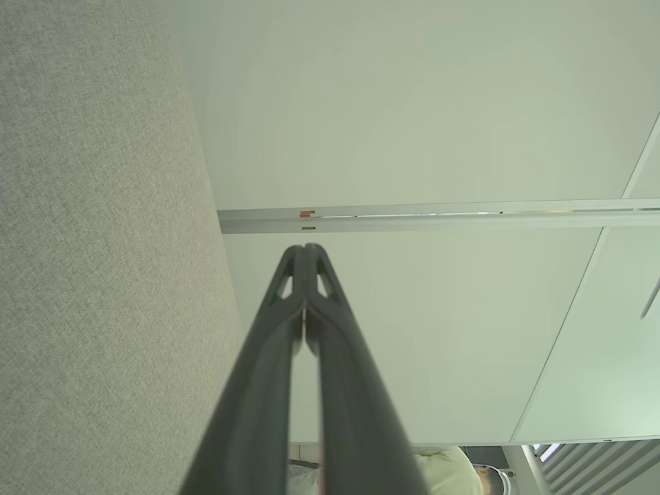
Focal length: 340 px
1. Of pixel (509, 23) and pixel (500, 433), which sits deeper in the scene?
Pixel (500, 433)
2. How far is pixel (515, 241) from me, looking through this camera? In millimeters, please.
845 millimetres
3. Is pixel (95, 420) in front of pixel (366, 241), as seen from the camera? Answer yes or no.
Yes
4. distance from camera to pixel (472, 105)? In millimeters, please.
691 millimetres
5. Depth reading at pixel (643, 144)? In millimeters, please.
735 millimetres
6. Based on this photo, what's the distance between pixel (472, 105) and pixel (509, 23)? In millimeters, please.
148 millimetres
